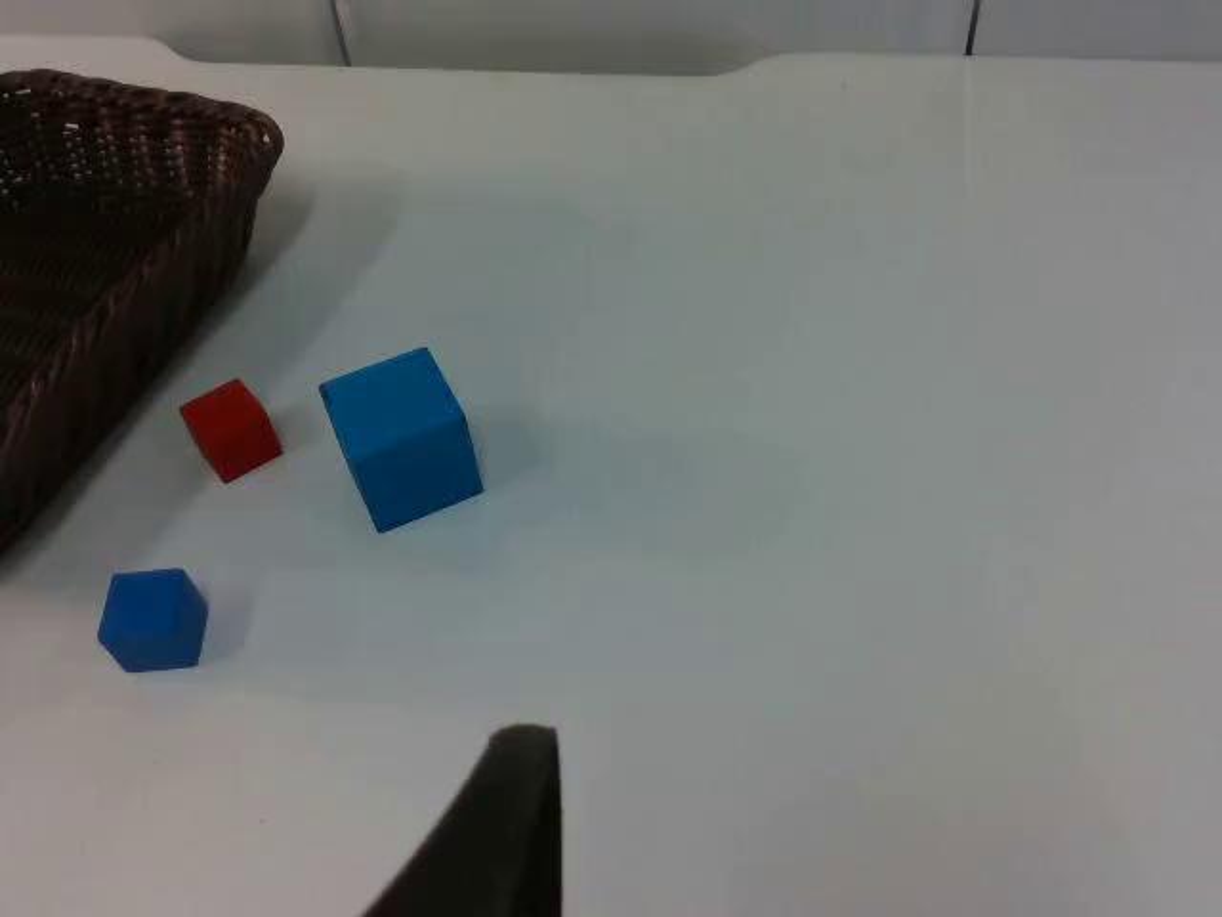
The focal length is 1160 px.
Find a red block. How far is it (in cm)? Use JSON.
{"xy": [226, 419], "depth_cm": 50.9}
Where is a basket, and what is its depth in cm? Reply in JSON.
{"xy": [134, 186], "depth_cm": 62.9}
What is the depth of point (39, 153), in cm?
63.9
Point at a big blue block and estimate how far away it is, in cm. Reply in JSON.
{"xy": [396, 415], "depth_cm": 47.3}
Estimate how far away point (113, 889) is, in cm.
40.2
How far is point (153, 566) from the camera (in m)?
0.492
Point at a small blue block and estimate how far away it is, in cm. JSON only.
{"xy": [155, 616], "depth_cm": 44.3}
